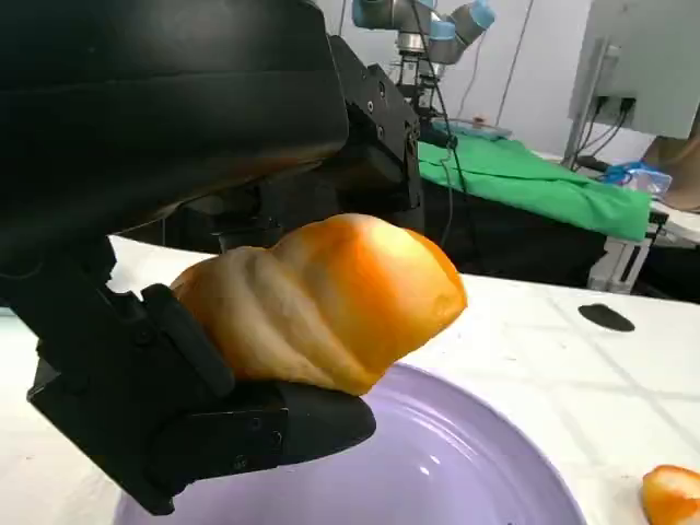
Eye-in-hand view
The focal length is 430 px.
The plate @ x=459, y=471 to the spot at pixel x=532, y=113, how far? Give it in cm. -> About 199.1 centimetres.
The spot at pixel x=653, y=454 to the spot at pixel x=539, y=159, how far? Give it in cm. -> About 88.3 centimetres.
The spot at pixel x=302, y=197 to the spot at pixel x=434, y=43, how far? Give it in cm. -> About 65.6 centimetres.
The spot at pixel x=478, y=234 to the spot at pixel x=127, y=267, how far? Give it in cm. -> About 53.5 centimetres.
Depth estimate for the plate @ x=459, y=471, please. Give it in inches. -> It's 9.4 inches away.
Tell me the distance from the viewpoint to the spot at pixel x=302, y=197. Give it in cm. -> Depth: 70.4 centimetres.
